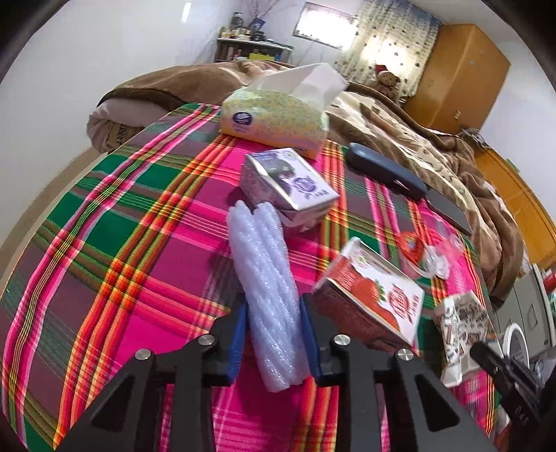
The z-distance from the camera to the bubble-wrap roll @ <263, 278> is 10.9 cm.
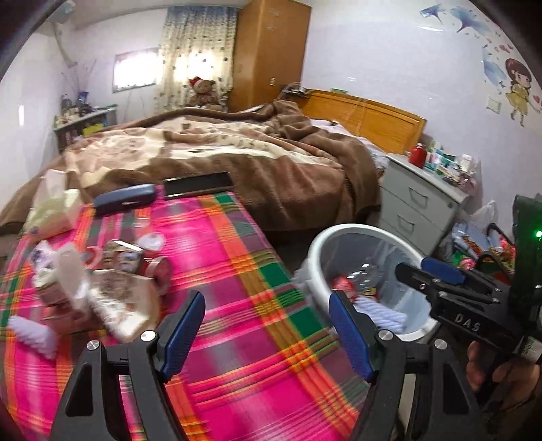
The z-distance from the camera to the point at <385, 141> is 105.5 cm.
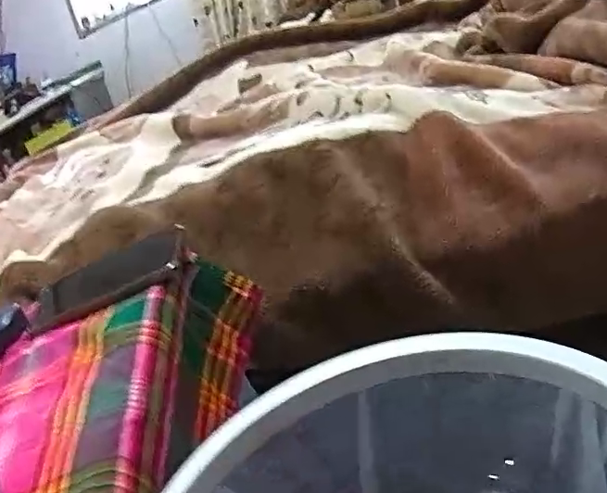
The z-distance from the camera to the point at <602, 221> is 57.9 cm.
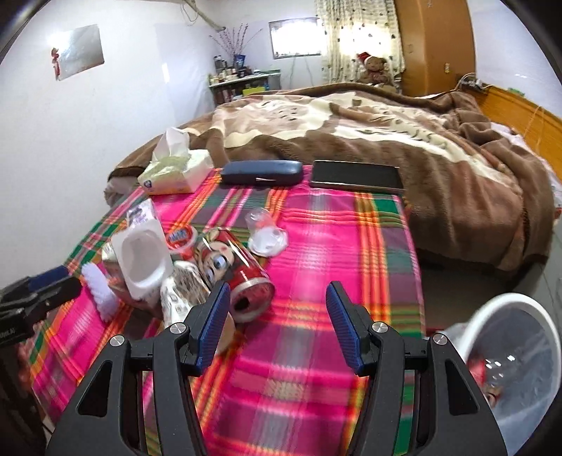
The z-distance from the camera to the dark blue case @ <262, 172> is 34.2 cm.
